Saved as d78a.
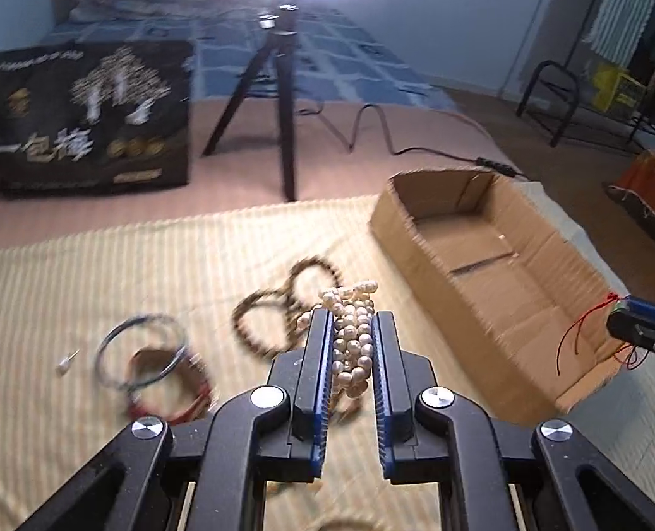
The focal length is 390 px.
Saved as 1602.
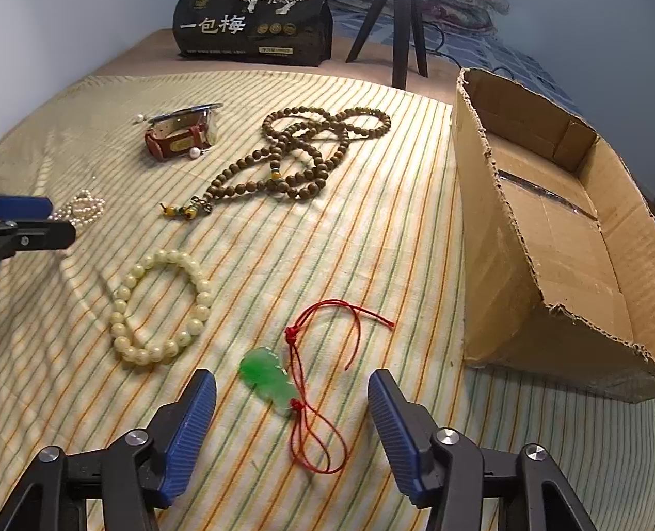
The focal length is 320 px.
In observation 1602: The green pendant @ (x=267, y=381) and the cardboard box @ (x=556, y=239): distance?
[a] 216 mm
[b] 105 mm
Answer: a
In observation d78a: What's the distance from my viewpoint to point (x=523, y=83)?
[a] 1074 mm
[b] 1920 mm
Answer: b
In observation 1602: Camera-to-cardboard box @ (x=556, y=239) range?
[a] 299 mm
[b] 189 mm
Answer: b
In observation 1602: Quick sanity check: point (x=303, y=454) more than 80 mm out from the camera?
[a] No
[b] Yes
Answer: b
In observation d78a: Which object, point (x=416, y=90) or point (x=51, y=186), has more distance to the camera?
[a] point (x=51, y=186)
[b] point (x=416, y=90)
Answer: b
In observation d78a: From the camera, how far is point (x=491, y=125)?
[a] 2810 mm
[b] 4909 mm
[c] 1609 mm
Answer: c
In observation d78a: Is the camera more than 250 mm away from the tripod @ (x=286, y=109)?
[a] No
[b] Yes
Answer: b
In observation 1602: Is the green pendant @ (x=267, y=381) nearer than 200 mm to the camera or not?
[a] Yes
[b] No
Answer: a
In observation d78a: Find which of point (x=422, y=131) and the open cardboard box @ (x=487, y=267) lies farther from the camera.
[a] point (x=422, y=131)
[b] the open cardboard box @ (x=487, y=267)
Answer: a
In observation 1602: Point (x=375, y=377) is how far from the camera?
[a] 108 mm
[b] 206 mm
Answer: a
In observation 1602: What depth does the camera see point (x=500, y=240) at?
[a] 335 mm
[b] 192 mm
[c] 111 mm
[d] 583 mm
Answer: c
